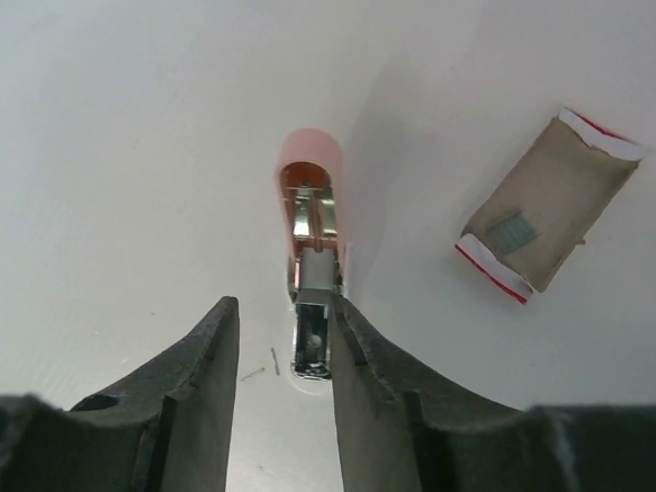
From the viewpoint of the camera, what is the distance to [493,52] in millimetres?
230

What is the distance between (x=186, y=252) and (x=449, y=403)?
0.597 feet

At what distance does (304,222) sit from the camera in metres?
0.185

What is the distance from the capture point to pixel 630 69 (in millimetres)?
221

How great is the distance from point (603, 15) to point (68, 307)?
28.9cm

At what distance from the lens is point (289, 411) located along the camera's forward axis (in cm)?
21.3

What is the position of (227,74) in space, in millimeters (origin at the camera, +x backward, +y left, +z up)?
(-245, 52, 88)

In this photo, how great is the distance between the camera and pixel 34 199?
0.808ft

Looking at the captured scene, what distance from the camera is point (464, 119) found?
0.743ft

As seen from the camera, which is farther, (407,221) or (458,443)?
(407,221)

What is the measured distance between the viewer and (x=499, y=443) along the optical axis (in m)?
0.035

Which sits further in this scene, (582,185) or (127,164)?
(127,164)

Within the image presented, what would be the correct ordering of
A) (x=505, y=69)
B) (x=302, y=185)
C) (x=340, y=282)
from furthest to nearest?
1. (x=505, y=69)
2. (x=340, y=282)
3. (x=302, y=185)

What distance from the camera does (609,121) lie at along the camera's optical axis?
0.219m

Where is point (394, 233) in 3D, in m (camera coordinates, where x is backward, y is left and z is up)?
(-0.221, -0.029, 0.006)

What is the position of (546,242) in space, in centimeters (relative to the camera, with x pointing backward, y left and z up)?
(-21.0, -9.1, 0.1)

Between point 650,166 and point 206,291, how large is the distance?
7.94 inches

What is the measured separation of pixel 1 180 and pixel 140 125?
0.085m

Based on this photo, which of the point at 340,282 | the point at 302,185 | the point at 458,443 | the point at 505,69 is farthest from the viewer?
the point at 505,69

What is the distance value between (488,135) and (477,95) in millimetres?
20

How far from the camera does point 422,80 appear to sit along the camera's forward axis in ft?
0.762

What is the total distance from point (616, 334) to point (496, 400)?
5.4 centimetres

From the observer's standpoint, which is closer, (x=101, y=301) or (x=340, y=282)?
(x=340, y=282)
